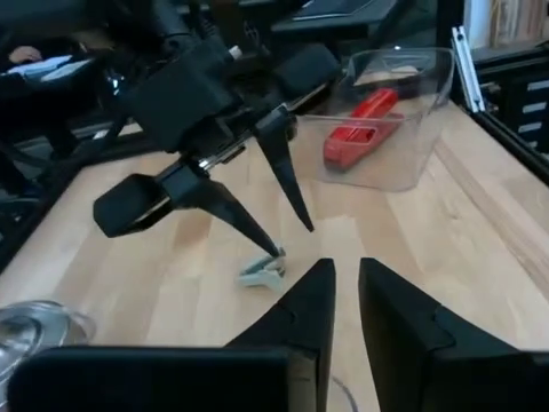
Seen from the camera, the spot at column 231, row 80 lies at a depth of 219 mm.
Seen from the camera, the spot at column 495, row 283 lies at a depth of 330 mm.
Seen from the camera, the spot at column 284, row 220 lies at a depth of 483 mm.
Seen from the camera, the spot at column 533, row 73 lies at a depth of 663 mm.
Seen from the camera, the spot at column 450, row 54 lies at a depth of 564 mm.
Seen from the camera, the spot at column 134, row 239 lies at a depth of 525 mm.
